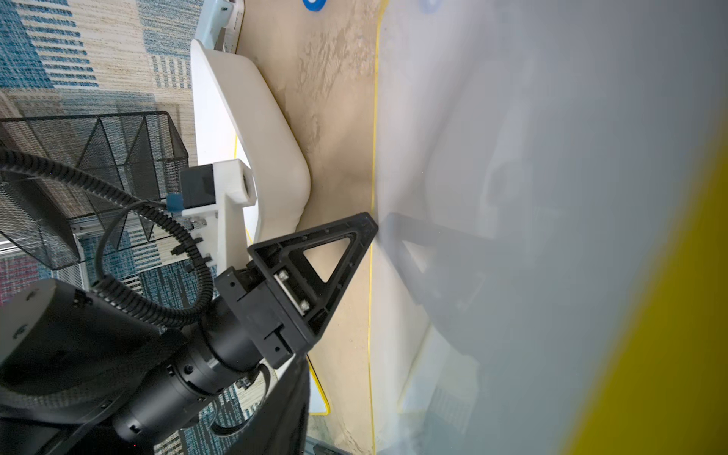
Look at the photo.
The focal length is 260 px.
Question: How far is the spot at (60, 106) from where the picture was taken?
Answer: 492mm

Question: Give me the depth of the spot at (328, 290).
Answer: 176mm

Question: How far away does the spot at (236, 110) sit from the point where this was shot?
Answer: 266mm

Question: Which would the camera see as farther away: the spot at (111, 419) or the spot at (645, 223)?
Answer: the spot at (111, 419)

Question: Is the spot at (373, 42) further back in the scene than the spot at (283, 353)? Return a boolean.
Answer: true

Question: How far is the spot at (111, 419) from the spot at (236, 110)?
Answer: 256mm

